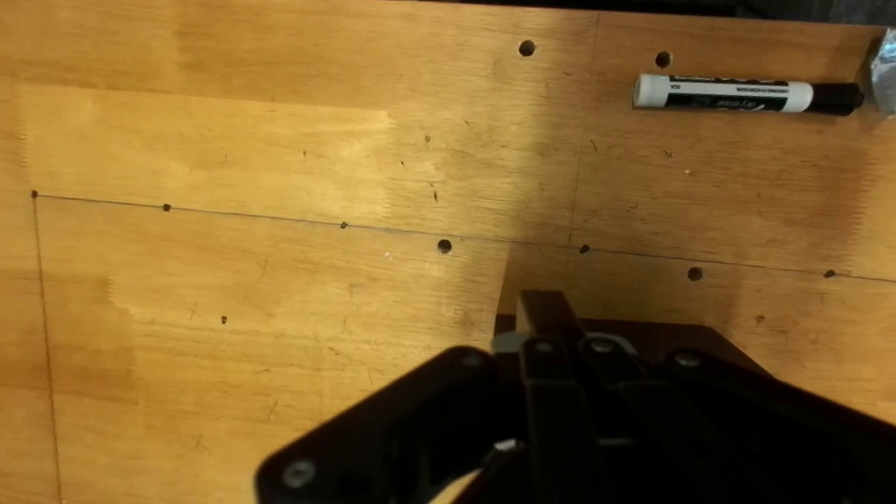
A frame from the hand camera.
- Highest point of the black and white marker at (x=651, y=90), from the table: 0.7 inches
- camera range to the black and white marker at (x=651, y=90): 11.5 inches
